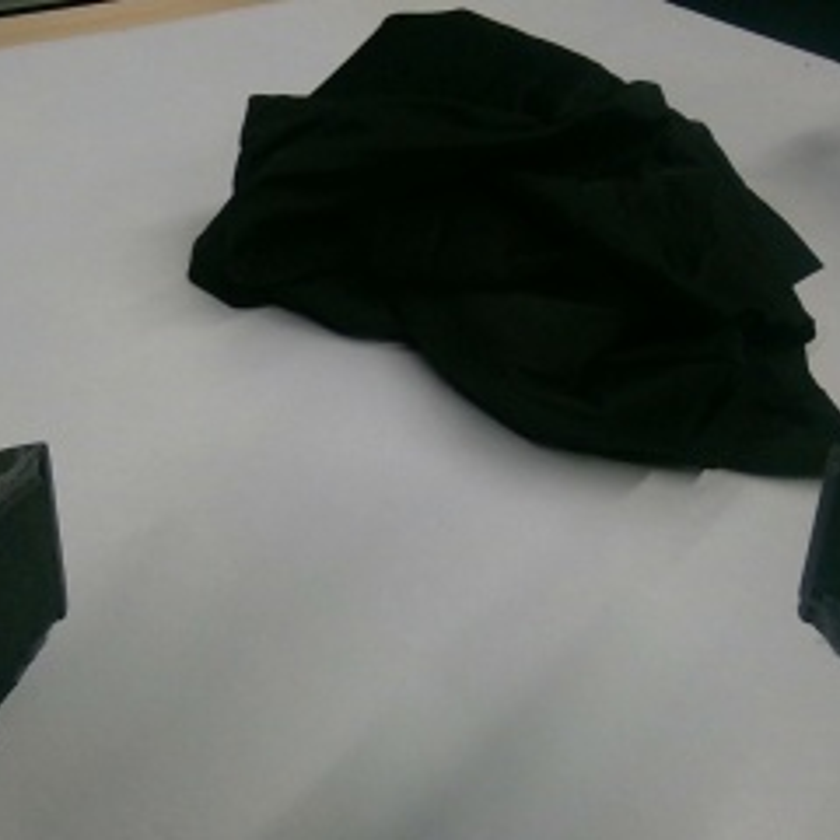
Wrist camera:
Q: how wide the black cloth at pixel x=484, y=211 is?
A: ~10.8 cm.
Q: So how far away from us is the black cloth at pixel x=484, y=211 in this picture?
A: ~22.1 cm.
